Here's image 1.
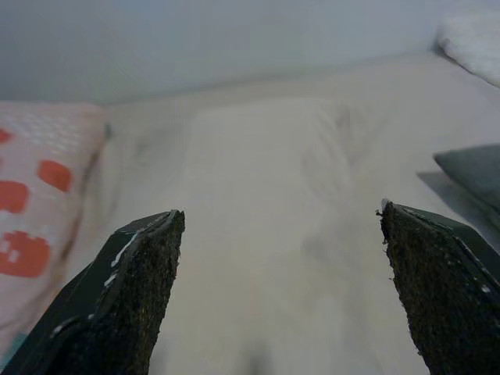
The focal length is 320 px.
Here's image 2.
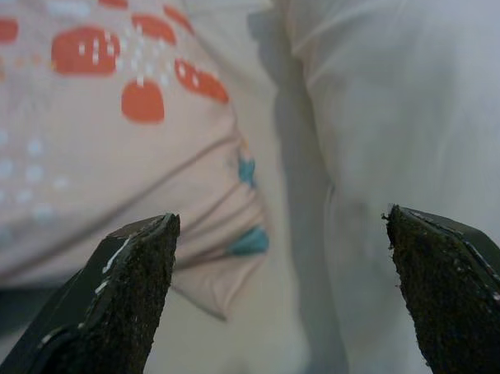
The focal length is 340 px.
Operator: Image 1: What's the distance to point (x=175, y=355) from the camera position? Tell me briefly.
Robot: The camera sees point (x=175, y=355) at a depth of 9.7 inches.
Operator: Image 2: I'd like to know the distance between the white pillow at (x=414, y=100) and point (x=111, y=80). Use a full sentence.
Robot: The 3D distance between the white pillow at (x=414, y=100) and point (x=111, y=80) comes to 10.5 inches.
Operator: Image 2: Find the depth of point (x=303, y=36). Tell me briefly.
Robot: The z-distance from the camera to point (x=303, y=36) is 14.3 inches.
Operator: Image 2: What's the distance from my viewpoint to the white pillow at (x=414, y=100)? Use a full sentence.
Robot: The white pillow at (x=414, y=100) has a depth from the camera of 7.8 inches.
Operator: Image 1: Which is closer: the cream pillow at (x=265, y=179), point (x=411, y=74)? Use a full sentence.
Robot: Of the cream pillow at (x=265, y=179) and point (x=411, y=74), the shallower in depth is the cream pillow at (x=265, y=179).
